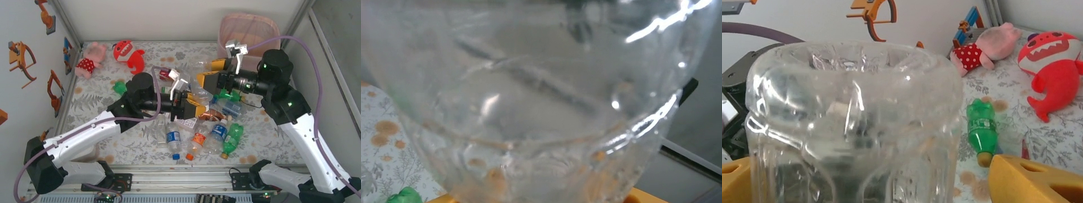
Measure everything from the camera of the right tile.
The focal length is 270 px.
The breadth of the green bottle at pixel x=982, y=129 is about 2.2 inches.
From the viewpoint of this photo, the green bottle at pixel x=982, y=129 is 21.9 inches away.
